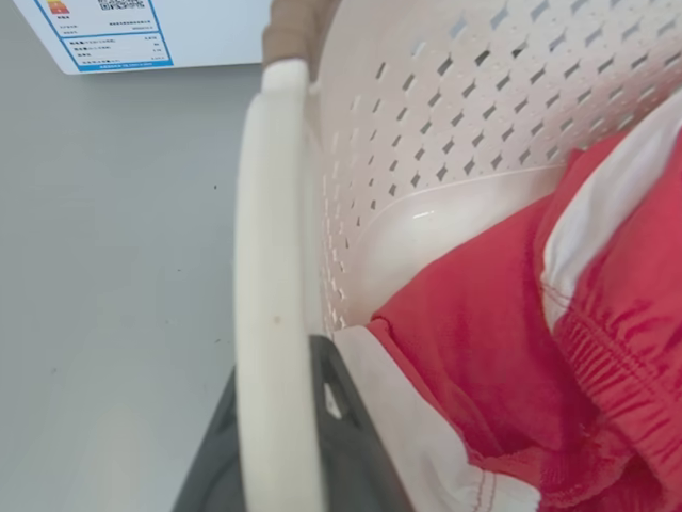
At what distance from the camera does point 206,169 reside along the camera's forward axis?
0.259m

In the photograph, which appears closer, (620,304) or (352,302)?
(620,304)

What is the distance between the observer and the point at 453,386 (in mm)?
191

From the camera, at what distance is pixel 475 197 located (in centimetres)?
21.8

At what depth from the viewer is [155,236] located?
0.251 m

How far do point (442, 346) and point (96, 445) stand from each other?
0.161 metres

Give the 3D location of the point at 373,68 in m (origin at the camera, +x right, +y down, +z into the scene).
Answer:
(0.009, -0.051, 0.146)

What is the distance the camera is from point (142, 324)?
0.241 metres

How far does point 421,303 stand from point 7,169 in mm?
220

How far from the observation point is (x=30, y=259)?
24.5 centimetres

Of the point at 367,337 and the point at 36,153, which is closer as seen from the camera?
the point at 367,337

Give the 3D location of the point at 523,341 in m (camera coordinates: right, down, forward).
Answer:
(0.065, 0.031, 0.190)

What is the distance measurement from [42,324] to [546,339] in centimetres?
22.0

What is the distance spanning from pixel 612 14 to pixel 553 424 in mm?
132

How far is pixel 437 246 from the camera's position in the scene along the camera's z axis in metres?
0.217

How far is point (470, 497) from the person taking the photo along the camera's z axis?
15.5cm

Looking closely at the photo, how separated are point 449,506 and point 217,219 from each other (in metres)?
0.164

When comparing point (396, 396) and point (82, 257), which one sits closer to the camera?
point (396, 396)

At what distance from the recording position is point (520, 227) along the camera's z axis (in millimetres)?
199

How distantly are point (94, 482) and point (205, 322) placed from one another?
0.284 feet

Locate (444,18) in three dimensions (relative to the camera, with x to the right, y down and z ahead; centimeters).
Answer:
(2.8, -6.5, 14.6)
